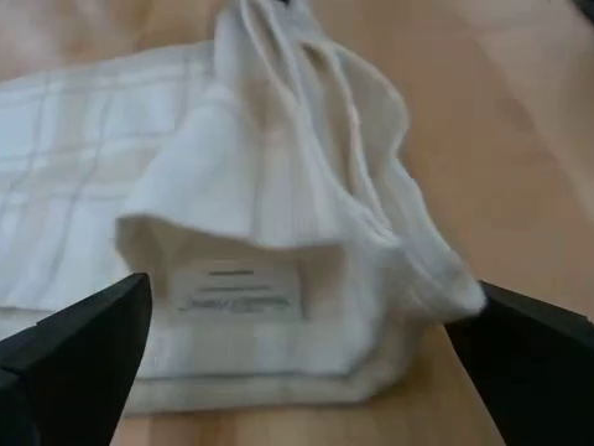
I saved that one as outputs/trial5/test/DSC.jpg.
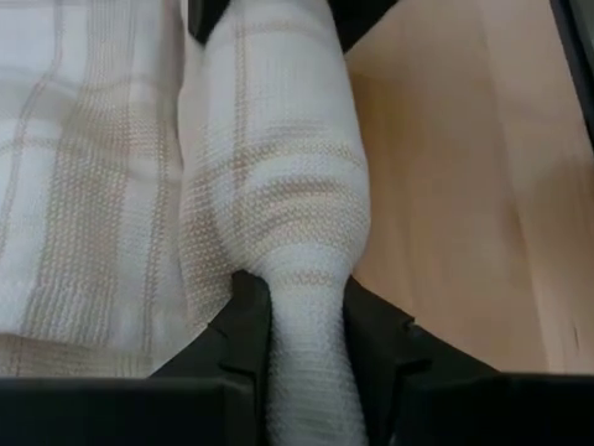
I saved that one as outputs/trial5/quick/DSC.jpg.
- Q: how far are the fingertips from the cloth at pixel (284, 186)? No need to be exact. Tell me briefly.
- Around 3 centimetres to the cloth at pixel (284, 186).
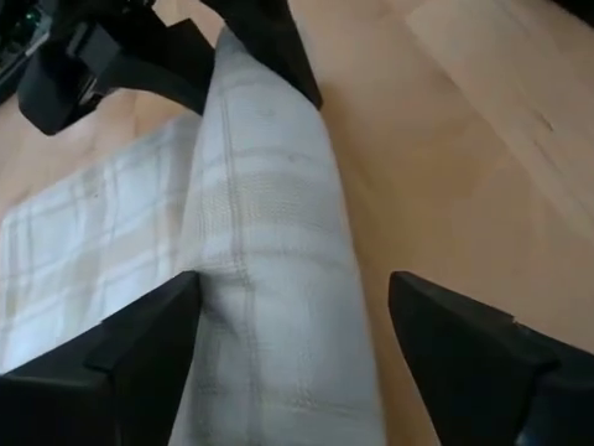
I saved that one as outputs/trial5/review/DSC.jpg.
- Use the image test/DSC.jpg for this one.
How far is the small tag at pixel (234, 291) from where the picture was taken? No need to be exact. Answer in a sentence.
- I'd estimate 13 centimetres.
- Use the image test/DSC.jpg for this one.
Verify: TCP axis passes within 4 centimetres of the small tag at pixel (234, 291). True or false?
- true
